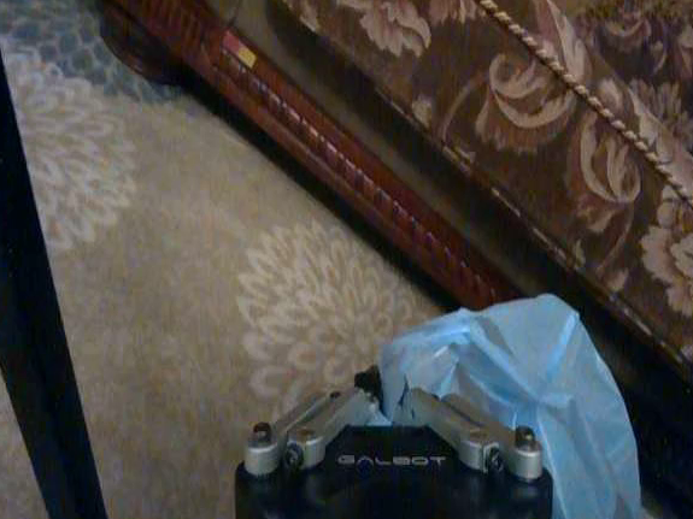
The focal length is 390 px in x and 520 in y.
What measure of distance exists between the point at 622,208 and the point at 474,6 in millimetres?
333

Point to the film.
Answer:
(511, 381)

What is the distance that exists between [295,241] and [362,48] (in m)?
0.285

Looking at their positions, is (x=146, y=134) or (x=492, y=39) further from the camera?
(x=146, y=134)

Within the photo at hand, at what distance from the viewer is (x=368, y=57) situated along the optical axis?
0.558 metres

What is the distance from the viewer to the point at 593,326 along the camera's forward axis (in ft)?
2.563

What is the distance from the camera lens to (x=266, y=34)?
64.9 cm

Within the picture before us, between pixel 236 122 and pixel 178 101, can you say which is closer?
pixel 178 101

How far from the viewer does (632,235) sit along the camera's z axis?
60.6cm

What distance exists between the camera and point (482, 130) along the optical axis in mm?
573

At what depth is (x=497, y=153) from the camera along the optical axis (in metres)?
0.583

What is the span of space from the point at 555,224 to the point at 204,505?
22.33 inches

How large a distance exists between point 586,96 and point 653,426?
0.655 m

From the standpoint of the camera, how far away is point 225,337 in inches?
20.80

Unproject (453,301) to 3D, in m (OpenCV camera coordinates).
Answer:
(0.258, 0.075, 0.934)

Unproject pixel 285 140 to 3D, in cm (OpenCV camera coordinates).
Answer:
(-11.0, -16.2, 70.8)

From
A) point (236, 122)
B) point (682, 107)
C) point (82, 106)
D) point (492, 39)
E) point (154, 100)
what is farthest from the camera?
point (682, 107)

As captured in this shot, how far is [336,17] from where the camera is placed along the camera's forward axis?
1.782 ft
